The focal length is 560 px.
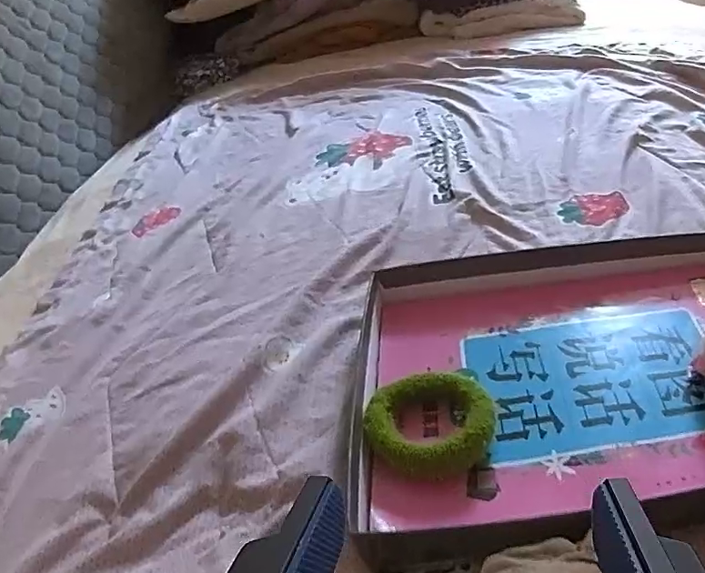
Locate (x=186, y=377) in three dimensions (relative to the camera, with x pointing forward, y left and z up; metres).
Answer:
(0.419, 0.130, -0.067)

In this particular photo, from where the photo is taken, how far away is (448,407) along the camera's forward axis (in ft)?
1.085

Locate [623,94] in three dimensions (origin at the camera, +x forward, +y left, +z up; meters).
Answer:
(0.693, -0.366, 0.282)

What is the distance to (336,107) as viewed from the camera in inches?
32.56

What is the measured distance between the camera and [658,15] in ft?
3.872

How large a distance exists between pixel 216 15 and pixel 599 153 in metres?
1.003

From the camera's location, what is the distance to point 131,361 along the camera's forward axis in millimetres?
452

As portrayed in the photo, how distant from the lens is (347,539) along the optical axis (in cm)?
27.8

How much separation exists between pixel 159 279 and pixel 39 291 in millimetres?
196

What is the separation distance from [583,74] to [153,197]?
0.662m

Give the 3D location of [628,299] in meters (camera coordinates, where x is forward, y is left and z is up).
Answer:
(0.380, -0.202, -0.007)

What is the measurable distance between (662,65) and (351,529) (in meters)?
0.851

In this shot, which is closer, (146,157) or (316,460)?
(316,460)

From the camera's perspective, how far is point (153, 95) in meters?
1.207

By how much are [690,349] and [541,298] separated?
0.119 meters

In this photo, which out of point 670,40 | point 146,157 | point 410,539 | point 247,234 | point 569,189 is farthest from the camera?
point 670,40

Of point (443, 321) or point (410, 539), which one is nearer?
point (410, 539)

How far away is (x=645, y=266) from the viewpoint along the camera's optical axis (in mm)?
400

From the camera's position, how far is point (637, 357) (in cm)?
33.2

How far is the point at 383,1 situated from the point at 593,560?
131.0 cm

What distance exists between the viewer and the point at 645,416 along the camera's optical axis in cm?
29.1

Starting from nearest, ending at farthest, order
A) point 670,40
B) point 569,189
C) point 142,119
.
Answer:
1. point 569,189
2. point 670,40
3. point 142,119
